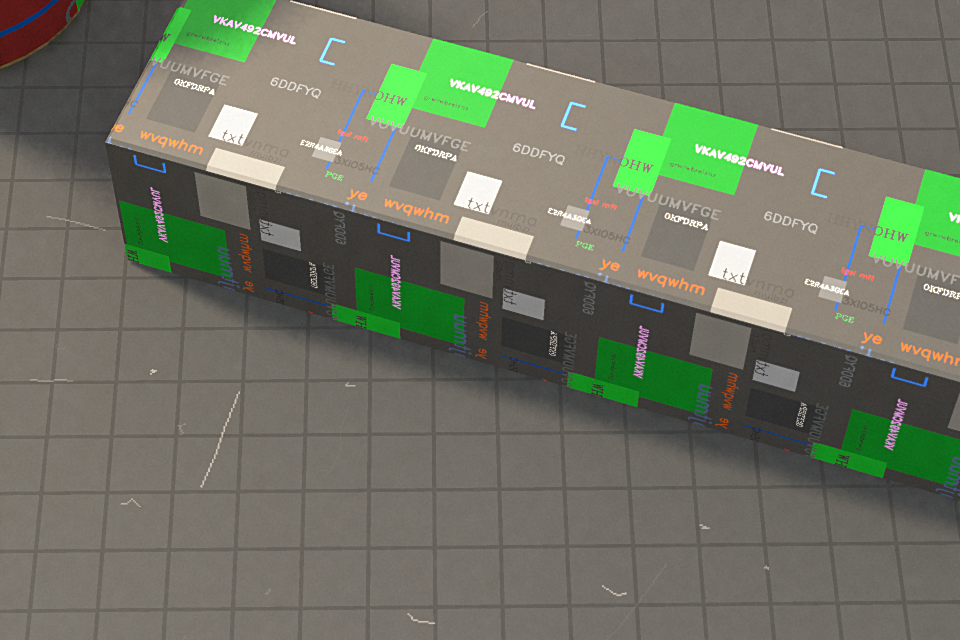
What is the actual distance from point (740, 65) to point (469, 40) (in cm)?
6.2

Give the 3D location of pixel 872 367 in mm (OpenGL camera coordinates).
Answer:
(74, -9, -442)

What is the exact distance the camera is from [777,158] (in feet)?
1.522

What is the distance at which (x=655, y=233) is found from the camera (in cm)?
45.3

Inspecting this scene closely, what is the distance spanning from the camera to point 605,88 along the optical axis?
473 mm

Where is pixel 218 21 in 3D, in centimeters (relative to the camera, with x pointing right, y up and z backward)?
(-5.4, 6.1, -48.2)

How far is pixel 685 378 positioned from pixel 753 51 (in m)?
0.103

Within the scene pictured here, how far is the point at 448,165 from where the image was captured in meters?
0.462

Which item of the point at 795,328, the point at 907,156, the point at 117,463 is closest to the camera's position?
the point at 795,328

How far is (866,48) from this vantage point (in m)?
0.535

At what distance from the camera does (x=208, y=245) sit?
48.3 cm

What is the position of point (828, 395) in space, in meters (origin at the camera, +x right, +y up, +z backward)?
(0.068, -0.015, -0.454)

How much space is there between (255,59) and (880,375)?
0.141m

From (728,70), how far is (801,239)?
8.8cm

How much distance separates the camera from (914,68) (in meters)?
0.532

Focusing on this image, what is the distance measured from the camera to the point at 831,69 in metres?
0.532

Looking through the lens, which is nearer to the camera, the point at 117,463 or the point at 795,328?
the point at 795,328

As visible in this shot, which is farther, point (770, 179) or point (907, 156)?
point (907, 156)

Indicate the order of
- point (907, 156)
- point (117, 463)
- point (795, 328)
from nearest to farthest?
point (795, 328) < point (117, 463) < point (907, 156)

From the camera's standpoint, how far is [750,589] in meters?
0.458

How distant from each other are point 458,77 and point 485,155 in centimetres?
2.1

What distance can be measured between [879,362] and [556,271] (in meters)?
0.064

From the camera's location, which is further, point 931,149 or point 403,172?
point 931,149
